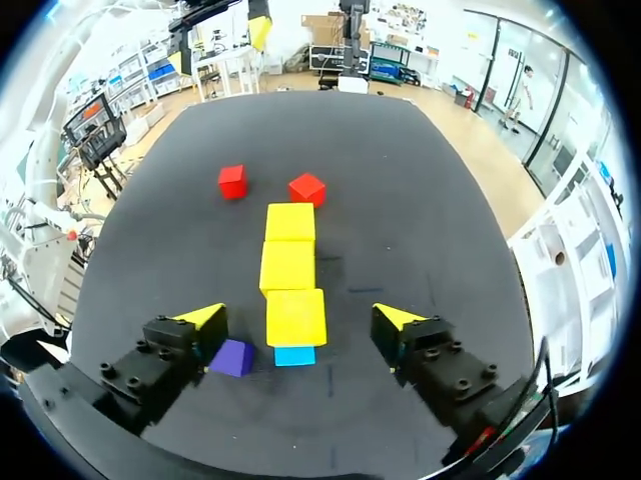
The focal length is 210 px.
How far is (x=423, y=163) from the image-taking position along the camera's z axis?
12.29 inches

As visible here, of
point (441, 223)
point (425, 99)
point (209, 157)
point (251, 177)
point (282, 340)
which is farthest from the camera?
point (425, 99)

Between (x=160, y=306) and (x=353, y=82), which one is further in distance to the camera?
(x=353, y=82)

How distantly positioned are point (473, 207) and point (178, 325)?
0.379 metres

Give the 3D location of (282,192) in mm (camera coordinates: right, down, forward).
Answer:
(-31, -53, 271)

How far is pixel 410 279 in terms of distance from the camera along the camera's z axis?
20.4cm

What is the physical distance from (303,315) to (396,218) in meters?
0.193

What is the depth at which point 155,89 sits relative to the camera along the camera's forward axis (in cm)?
271.3

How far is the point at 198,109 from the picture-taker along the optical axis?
45.9 cm

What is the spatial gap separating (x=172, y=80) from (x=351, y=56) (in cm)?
342.8

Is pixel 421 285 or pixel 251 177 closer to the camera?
pixel 421 285

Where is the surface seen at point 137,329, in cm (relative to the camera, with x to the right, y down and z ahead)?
(-19.4, 11.1, 16.6)

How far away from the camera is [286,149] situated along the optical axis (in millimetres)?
325

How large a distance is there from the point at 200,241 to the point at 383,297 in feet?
0.698

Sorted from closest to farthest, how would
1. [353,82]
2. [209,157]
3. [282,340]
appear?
1. [282,340]
2. [209,157]
3. [353,82]

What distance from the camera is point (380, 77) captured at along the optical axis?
110.44 inches

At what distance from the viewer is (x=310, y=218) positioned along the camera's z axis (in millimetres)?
136

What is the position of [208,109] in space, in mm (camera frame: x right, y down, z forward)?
(-261, -329, 450)

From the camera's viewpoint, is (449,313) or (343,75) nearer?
(449,313)

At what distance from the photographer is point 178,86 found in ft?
9.267

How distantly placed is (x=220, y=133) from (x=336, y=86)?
2.568 meters

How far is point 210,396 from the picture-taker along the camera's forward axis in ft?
0.453

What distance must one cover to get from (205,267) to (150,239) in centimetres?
10.7
